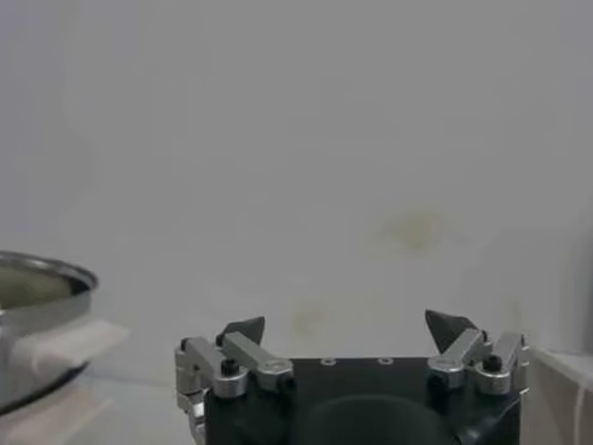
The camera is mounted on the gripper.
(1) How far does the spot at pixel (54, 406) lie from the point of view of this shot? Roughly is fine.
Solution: Roughly 32 centimetres.
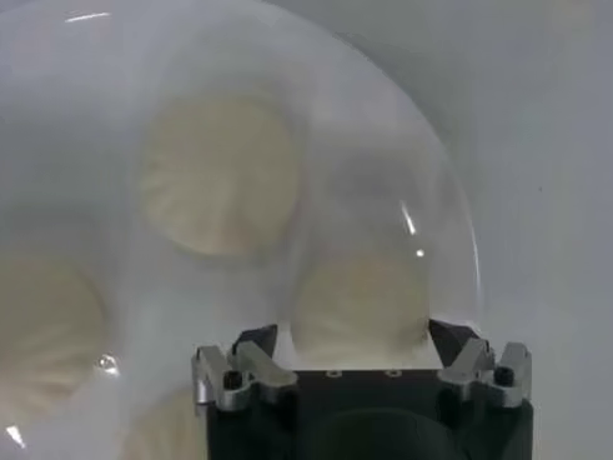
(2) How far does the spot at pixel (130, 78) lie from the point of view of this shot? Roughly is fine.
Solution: Roughly 21 centimetres.
